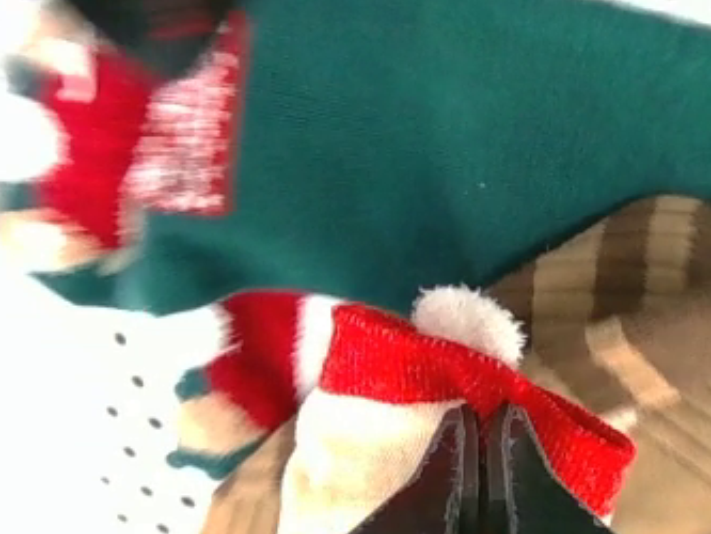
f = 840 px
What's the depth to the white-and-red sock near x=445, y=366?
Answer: 142 mm
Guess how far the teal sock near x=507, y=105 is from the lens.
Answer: 181 mm
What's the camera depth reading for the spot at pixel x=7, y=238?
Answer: 205 mm
